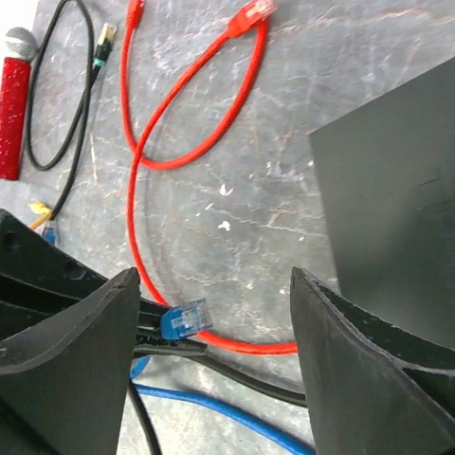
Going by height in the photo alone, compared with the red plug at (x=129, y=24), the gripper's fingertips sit lower.
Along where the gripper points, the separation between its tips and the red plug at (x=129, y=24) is 12.7 inches.
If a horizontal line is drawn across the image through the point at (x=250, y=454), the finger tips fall above it.
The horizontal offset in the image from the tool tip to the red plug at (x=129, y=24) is 3.4 inches left.
